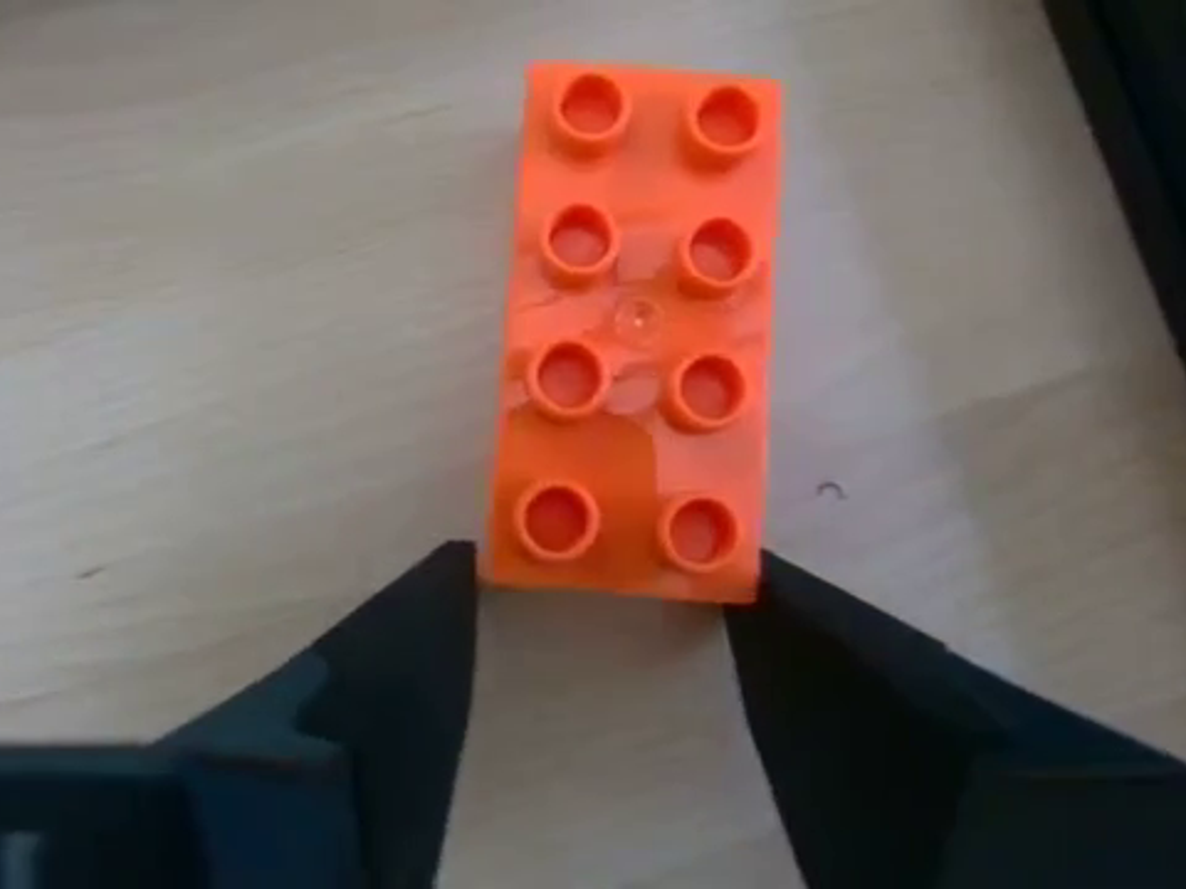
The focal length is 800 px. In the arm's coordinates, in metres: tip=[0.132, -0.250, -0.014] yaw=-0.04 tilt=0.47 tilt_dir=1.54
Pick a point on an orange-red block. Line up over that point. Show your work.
Orange-red block: pixel (636, 327)
Spot straight below the gripper: (608, 573)
Error right in the image ≈ 0.001 m
Error up in the image ≈ 0.028 m
Image right, in the arm's axes = (cos(yaw), sin(yaw)) = (cos(-0.04), sin(-0.04)) = (0.999, -0.040)
Image up, in the arm's axes = (-sin(yaw), cos(yaw)) = (0.040, 0.999)
Move = error right * image right + error up * image up = 0.001 * (0.999, -0.040) + 0.028 * (0.040, 0.999) = (0.002, 0.028) m
Target = tip + move = (0.132, -0.250) + (0.002, 0.028) = (0.134, -0.222) m
Length of the move = sqrt(0.002^2 + 0.028^2) = 0.028 m
Lined up already (within 0.02 m)? 0.028 >= 0.02, so no
